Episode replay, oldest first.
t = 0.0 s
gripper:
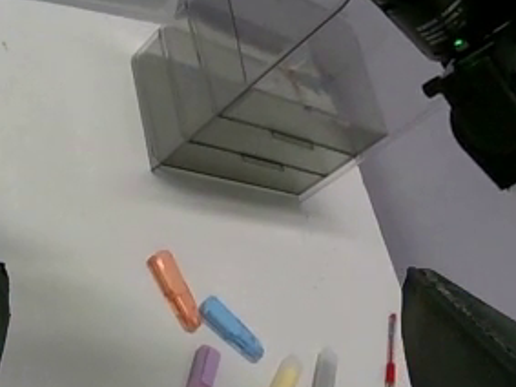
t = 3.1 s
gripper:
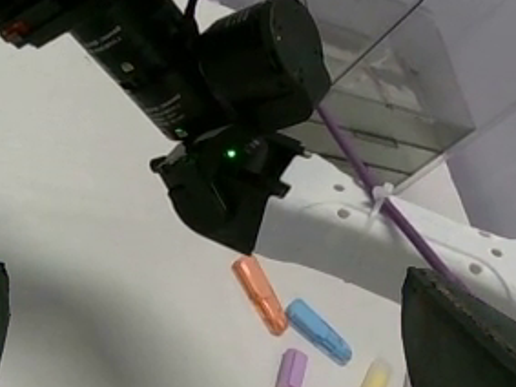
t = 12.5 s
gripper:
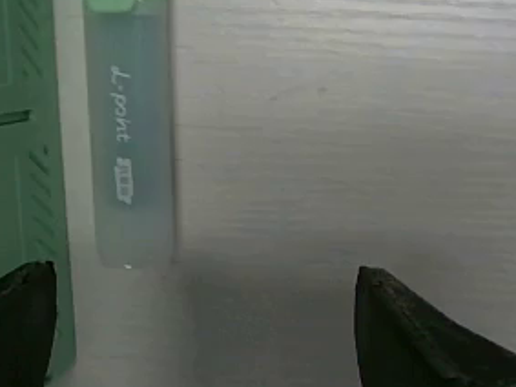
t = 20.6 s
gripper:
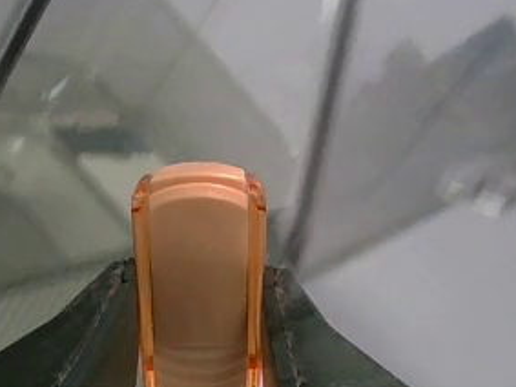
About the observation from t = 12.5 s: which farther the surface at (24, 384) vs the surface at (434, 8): The surface at (434, 8).
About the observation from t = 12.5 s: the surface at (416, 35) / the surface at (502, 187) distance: 4.7 cm.
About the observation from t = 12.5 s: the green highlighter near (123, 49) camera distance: 19.4 cm.
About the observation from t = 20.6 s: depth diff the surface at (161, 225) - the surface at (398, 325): -43.2 cm.
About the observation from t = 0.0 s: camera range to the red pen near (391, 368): 91.4 cm.
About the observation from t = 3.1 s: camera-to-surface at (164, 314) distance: 64.9 cm.
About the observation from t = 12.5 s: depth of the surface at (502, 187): 19.7 cm.
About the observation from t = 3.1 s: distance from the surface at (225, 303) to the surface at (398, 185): 33.9 cm.
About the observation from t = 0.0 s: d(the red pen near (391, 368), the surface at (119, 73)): 49.7 cm.
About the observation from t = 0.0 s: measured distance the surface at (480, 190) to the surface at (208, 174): 41.1 cm.
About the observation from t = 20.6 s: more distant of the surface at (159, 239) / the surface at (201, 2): The surface at (201, 2).
